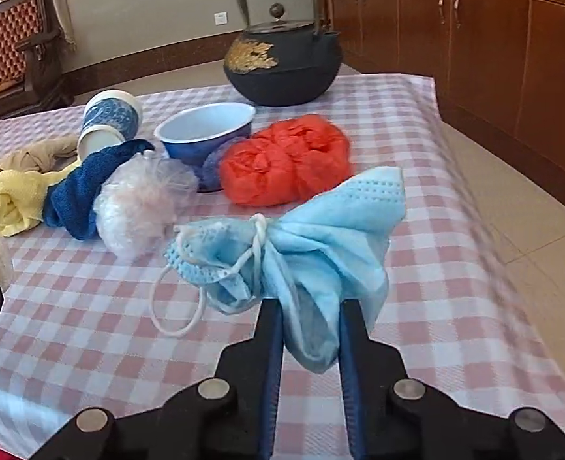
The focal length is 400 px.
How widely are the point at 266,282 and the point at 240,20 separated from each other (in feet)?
9.28

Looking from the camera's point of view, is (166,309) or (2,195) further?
(2,195)

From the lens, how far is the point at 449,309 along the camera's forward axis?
19.8 centimetres

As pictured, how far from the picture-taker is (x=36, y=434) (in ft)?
0.58

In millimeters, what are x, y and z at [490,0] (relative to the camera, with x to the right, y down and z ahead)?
(633, -697, 959)

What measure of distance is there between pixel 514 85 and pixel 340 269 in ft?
3.95

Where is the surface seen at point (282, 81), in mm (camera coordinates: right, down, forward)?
(-1, -166, 428)

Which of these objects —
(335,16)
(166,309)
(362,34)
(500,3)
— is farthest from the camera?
(335,16)

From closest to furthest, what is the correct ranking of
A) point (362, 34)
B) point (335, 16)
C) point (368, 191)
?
point (368, 191)
point (362, 34)
point (335, 16)

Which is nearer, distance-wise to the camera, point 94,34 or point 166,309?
point 166,309

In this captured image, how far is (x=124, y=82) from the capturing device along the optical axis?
2.54 m

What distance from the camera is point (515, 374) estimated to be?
0.16 m

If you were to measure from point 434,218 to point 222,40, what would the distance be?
2.70m

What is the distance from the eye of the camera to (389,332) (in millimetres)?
194

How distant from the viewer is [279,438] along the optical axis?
0.515ft

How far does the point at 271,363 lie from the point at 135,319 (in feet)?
0.53

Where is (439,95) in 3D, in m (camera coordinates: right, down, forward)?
(0.611, -0.524, 1.418)

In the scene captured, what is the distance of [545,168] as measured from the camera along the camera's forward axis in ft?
3.23

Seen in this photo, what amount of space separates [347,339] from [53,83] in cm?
259.9

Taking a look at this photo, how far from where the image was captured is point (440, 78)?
53.96 inches

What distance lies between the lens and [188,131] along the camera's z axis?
0.35 meters

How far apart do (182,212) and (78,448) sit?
0.26 meters

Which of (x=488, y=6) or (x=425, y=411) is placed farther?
(x=488, y=6)
